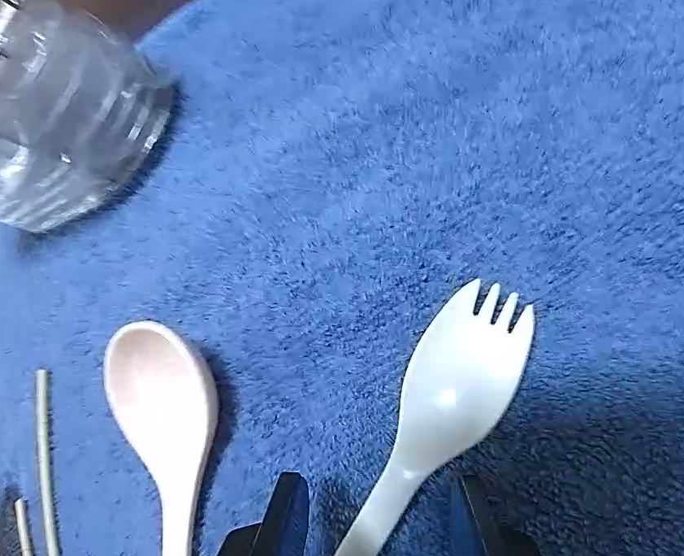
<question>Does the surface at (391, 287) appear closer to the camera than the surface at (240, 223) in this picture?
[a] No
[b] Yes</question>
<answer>[b]</answer>
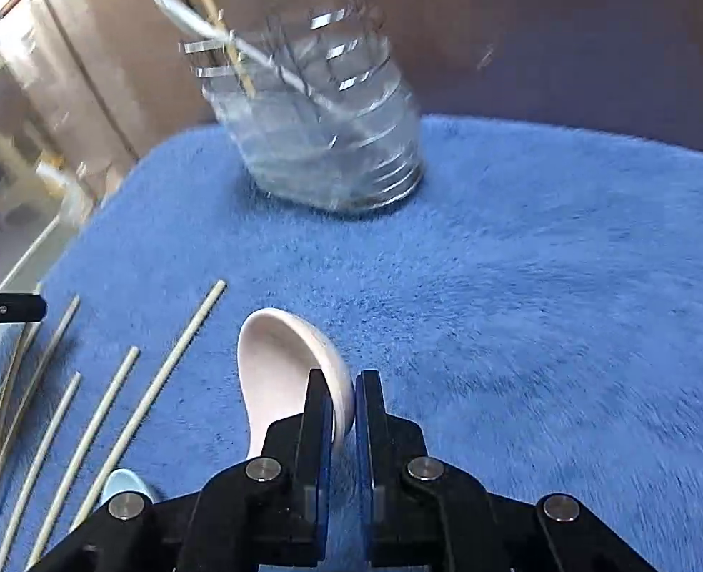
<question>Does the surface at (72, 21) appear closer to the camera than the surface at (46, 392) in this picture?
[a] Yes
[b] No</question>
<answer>[b]</answer>
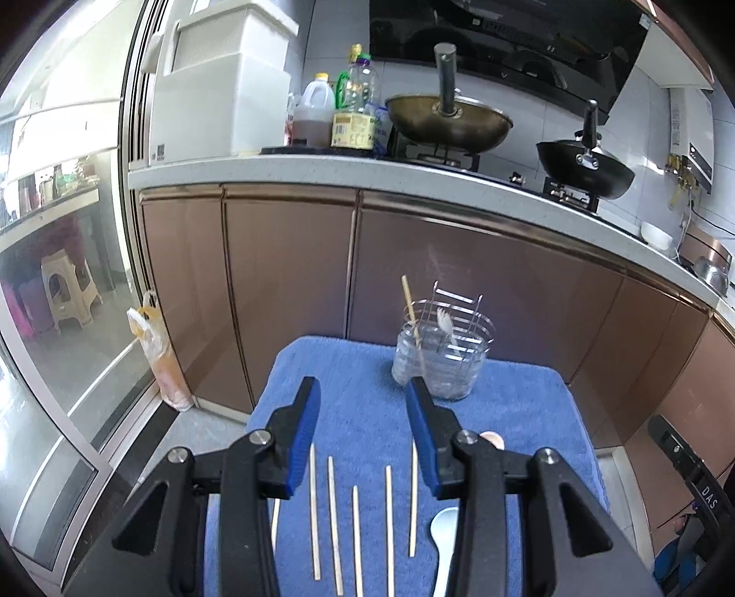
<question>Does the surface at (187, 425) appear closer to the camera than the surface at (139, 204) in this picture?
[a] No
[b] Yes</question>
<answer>[a]</answer>
